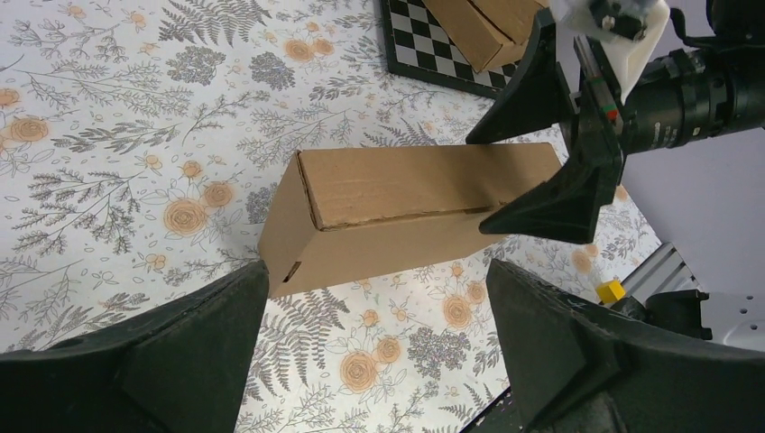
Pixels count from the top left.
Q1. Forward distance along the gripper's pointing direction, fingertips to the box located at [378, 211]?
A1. Still 0.09m.

